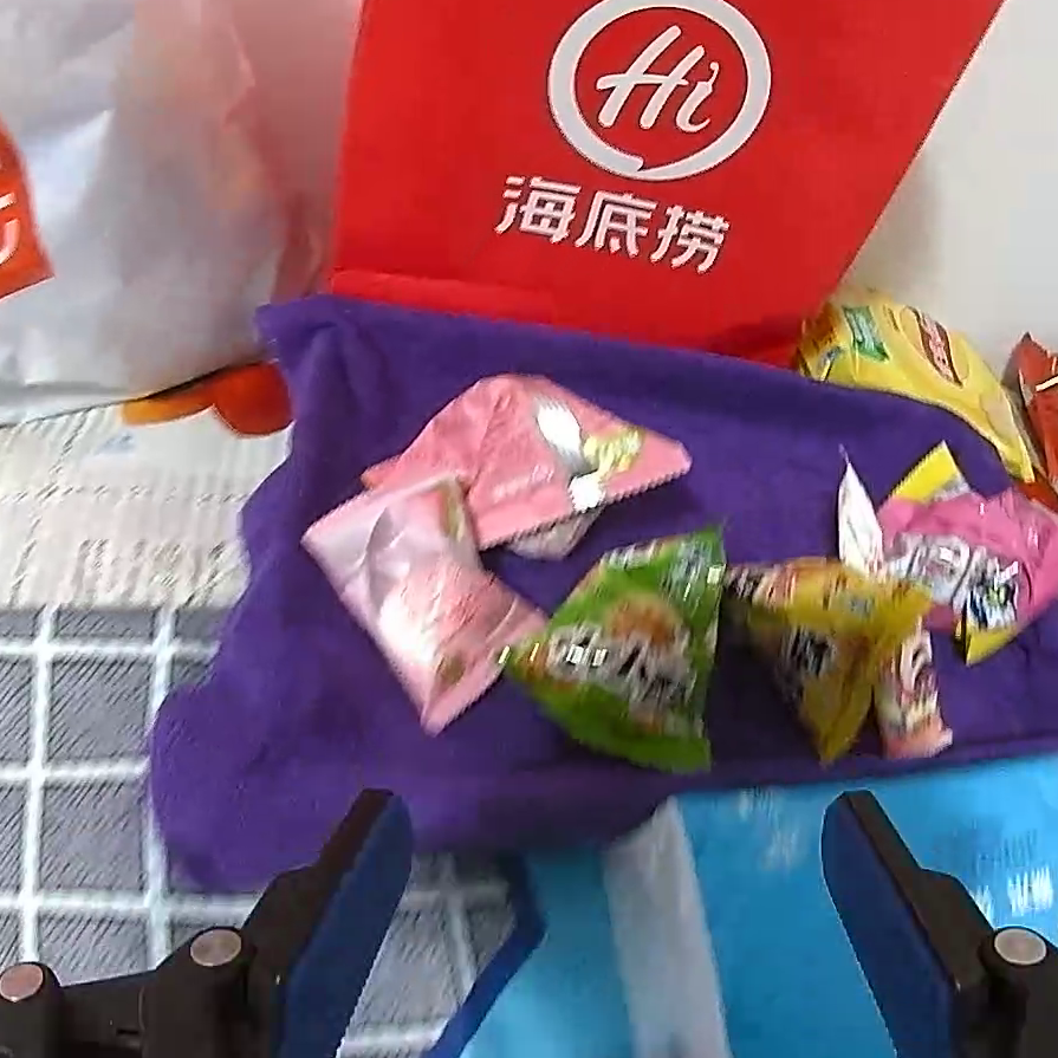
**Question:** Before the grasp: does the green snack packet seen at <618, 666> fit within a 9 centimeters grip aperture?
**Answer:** yes

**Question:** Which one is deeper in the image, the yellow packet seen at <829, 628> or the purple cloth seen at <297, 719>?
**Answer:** the yellow packet

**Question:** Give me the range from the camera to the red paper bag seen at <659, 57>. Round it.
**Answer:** about 21 centimeters

